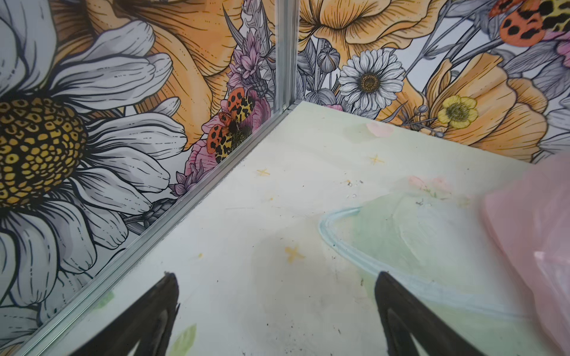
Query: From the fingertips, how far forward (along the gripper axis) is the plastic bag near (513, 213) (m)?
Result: 0.14
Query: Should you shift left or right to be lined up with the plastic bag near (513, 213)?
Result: right
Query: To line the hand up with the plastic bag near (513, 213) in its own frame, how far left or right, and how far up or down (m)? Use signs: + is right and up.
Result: [0.30, -0.07]
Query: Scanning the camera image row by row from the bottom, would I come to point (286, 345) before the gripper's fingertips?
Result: yes
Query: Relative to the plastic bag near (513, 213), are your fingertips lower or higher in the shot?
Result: lower
